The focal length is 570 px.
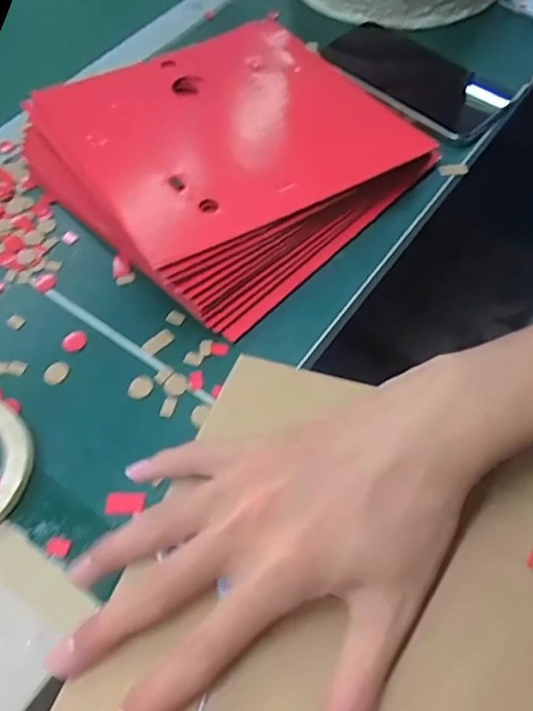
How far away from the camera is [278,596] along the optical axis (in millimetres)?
200

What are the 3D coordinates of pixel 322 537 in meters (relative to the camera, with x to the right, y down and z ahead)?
(0.020, 0.064, 0.202)

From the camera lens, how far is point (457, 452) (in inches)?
8.34

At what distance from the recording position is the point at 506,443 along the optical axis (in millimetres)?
217

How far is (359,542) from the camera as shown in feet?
0.66

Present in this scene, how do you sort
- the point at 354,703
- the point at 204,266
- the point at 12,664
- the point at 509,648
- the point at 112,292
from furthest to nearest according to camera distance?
the point at 112,292 → the point at 204,266 → the point at 12,664 → the point at 509,648 → the point at 354,703

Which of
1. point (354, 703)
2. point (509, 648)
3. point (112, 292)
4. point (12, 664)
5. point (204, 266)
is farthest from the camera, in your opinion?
point (112, 292)

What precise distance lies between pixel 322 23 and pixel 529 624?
561mm

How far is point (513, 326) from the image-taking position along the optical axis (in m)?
1.06

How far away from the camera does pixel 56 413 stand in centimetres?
33.8

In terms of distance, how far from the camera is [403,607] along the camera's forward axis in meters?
0.20

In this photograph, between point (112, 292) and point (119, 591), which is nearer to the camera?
point (119, 591)

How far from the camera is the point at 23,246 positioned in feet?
1.33

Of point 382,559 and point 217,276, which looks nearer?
point 382,559

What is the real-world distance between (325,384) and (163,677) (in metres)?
0.14

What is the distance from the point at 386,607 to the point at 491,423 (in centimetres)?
7.8

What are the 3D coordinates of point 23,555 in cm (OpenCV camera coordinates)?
(-12.5, 10.3, 29.3)

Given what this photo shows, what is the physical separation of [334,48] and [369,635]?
56.7cm

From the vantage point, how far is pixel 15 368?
354 millimetres

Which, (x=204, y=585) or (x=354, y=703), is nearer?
(x=354, y=703)

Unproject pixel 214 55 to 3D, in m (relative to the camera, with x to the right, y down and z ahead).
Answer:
(-0.044, -0.254, 0.481)

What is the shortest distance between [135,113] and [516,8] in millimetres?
384

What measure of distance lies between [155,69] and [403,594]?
0.44 m
